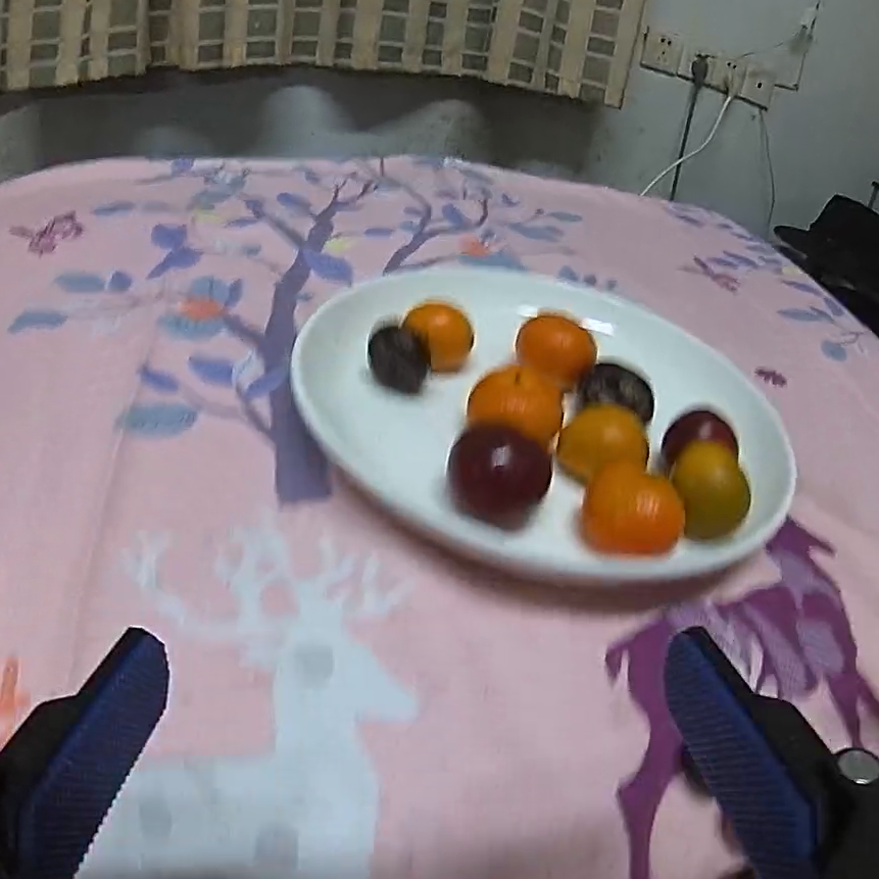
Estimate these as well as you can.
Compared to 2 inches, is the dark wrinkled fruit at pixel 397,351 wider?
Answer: No
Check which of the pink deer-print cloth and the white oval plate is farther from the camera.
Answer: white oval plate
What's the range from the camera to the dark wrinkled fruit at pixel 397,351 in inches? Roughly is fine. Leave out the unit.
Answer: 12
